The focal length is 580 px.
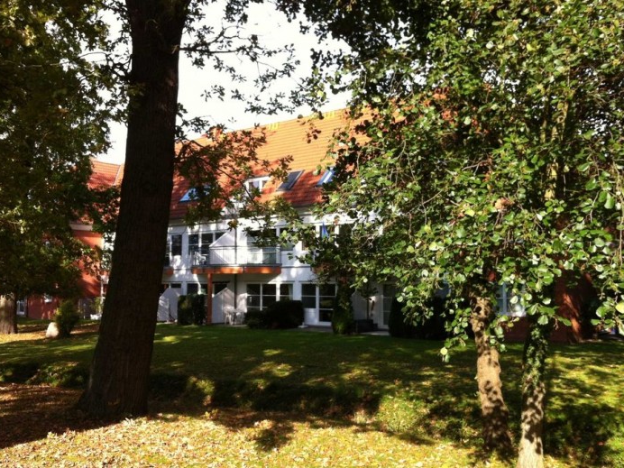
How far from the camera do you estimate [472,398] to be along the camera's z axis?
32.1ft

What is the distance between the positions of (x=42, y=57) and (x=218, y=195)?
14.4 ft

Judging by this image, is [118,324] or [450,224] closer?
[450,224]

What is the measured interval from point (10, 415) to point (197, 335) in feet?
42.2

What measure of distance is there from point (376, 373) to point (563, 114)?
8.66 meters

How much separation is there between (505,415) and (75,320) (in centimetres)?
1925

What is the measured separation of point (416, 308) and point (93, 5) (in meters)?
7.06

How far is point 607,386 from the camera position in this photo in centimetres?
1063

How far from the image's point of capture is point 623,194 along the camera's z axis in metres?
3.63

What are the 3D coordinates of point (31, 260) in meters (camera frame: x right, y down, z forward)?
(-6.35, 0.59, 12.86)

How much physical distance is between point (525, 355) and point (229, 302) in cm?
2403

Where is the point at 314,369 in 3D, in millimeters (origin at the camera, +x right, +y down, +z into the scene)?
(50, 3115, 13255)

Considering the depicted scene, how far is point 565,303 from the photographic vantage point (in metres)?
18.3

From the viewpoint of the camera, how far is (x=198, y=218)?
1290 cm

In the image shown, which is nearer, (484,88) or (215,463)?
(484,88)

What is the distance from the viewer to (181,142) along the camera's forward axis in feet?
38.0

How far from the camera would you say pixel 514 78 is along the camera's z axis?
4872 millimetres

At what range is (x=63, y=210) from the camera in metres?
12.3

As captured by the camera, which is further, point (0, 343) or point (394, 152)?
point (0, 343)

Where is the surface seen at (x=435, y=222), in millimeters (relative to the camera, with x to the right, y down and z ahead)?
(1033, -99, 4857)

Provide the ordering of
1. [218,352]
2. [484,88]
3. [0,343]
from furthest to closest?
[0,343] → [218,352] → [484,88]

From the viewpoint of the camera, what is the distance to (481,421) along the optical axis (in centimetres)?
864

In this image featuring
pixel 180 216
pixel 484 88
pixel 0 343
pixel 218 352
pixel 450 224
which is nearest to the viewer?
pixel 450 224
